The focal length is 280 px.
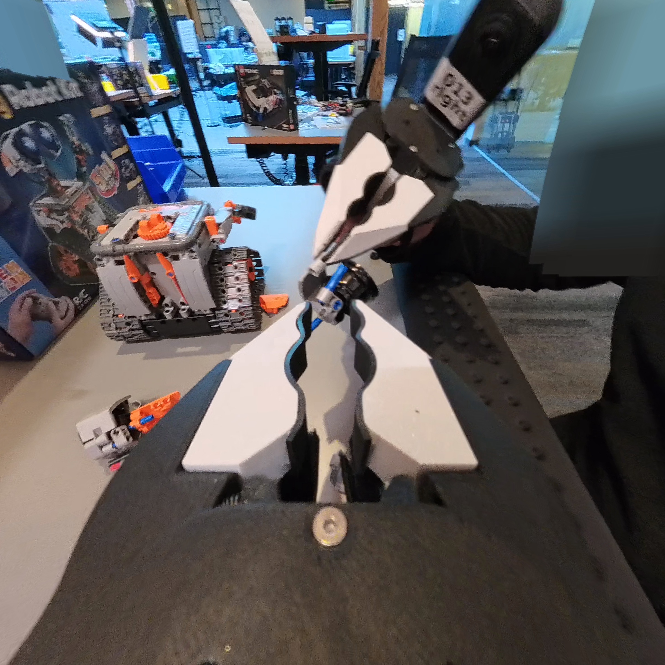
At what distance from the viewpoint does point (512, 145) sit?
10.889 ft

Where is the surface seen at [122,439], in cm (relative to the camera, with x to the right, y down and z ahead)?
(-15.8, 8.0, 21.0)

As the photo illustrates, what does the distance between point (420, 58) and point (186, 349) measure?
103.65 inches

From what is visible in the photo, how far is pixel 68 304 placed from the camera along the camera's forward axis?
33.5 cm

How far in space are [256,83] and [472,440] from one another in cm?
201.5

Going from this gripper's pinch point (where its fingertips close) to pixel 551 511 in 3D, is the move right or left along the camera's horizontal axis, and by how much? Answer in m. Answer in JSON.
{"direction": "right", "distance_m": 0.043}

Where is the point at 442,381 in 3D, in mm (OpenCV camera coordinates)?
(33, 15, 85)

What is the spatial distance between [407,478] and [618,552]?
0.210m

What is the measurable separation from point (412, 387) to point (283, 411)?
0.125 feet

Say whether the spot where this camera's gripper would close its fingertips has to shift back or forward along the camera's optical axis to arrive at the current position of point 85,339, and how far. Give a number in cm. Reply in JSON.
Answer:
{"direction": "forward", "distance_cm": 16.9}

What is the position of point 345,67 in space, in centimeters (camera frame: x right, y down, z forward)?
(20.2, -412.6, 434.1)

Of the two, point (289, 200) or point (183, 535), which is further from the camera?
point (289, 200)

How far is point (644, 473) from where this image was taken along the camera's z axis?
0.237 metres

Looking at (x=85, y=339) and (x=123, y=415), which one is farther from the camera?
(x=85, y=339)

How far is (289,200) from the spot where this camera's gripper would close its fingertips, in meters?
0.530

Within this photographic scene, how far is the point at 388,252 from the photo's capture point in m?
0.307

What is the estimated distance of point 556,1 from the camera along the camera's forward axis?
14.0 cm

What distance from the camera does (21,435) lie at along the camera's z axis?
9.55 inches

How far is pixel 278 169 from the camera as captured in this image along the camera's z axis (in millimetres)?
2798

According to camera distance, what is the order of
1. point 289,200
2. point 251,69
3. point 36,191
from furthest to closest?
point 251,69, point 289,200, point 36,191

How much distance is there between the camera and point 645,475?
236 millimetres

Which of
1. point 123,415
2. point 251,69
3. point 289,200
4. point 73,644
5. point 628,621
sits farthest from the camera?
point 251,69

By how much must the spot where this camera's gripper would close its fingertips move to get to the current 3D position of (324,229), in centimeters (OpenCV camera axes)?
(-0.5, -4.7, 1.6)

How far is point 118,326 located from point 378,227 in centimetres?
28.2

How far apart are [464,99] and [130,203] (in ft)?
1.539

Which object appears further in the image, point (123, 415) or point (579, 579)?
point (123, 415)

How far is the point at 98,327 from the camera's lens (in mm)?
336
